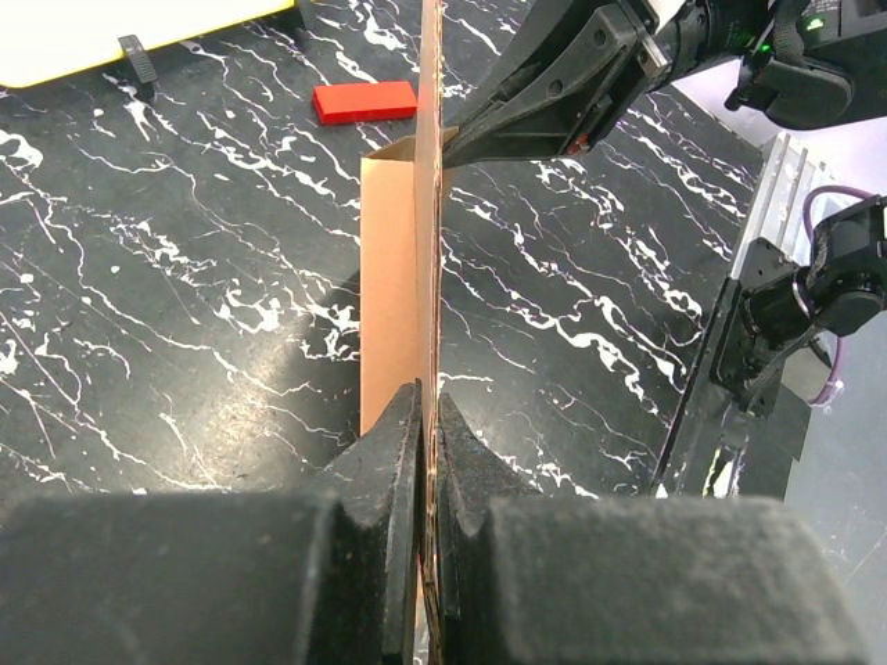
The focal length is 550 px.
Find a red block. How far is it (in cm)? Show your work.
Location: (390, 100)
Endpoints: (363, 84), (366, 120)
Apparent size = √((366 − 363)² + (120 − 84)²) = 36 px
Actual size ≈ 3.2 cm
Depth = focal length × actual size / apparent size = 550 × 3.2 / 36 = 48.9 cm
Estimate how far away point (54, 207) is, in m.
0.35
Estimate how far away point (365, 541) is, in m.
0.04
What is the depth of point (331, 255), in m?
0.41
